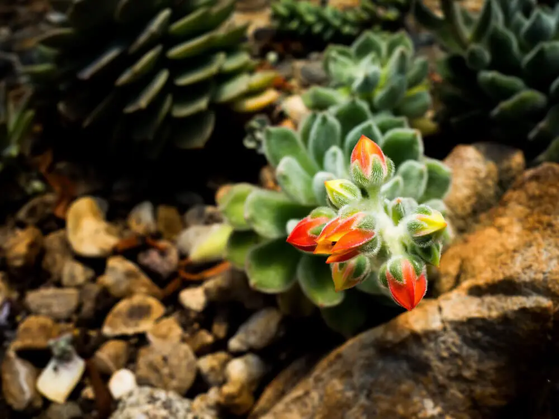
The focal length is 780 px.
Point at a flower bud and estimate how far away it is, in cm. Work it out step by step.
Location: (404, 280)
Edges: (394, 256), (416, 305)
Size in the image = √((416 - 394)² + (305 - 256)²) = 54 px
Actual size ≈ 1.6 cm
Depth = focal length × actual size / size in the image = 780 × 1.6 / 54 = 23.1 cm
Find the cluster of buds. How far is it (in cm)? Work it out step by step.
Location: (374, 229)
Edges: (330, 181), (424, 293)
Size in the image = √((424 - 330)² + (293 - 181)²) = 146 px
Actual size ≈ 4.6 cm
Depth = focal length × actual size / size in the image = 780 × 4.6 / 146 = 24.6 cm
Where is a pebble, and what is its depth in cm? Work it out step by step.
Location: (127, 279)
Edges: (105, 270), (162, 293)
Size in the image = √((162 - 105)² + (293 - 270)²) = 61 px
Actual size ≈ 2.9 cm
Depth = focal length × actual size / size in the image = 780 × 2.9 / 61 = 37.1 cm
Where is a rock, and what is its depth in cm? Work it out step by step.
Location: (478, 181)
Edges: (450, 222), (503, 146)
Size in the image = √((503 - 450)² + (222 - 146)²) = 93 px
Actual size ≈ 3.9 cm
Depth = focal length × actual size / size in the image = 780 × 3.9 / 93 = 32.7 cm
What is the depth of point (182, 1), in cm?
37.2
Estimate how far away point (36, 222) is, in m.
0.390
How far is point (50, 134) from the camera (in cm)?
42.3
